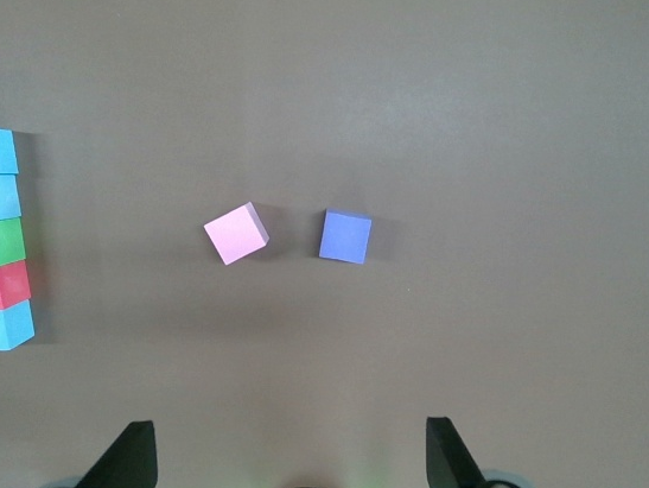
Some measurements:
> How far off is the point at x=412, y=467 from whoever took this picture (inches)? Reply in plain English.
The point at x=412, y=467 is at a depth of 28.5 inches.
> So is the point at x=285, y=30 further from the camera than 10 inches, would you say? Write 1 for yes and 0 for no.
1
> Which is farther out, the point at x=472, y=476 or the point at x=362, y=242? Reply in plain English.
Depth comparison of the point at x=472, y=476 and the point at x=362, y=242: the farther is the point at x=362, y=242.
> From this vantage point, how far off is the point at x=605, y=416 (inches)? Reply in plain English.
The image puts the point at x=605, y=416 at a depth of 27.9 inches.
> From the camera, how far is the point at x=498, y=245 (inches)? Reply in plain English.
The point at x=498, y=245 lies at roughly 26.1 inches from the camera.
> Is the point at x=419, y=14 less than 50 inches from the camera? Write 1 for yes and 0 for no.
1
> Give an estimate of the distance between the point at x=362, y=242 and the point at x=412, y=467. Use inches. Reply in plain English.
The 3D distance between the point at x=362, y=242 and the point at x=412, y=467 comes to 15.4 inches.
